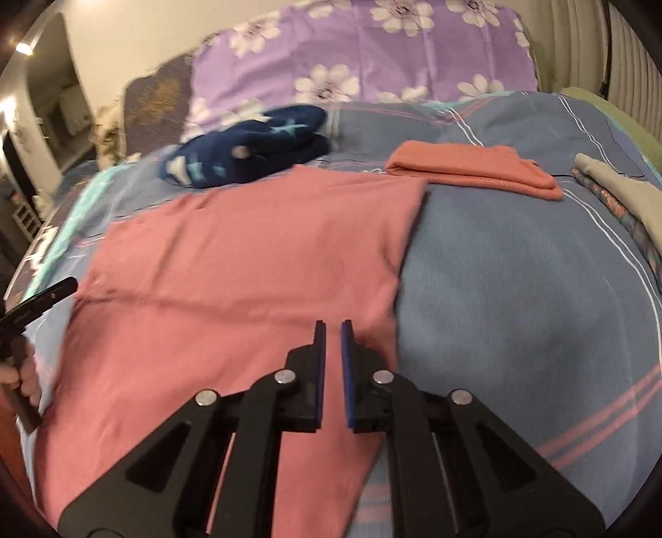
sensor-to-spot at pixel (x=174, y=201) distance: 320 millimetres
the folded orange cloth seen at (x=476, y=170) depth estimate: 216 millimetres
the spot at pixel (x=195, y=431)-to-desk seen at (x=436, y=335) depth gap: not in this picture
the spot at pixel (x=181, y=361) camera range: 150 millimetres
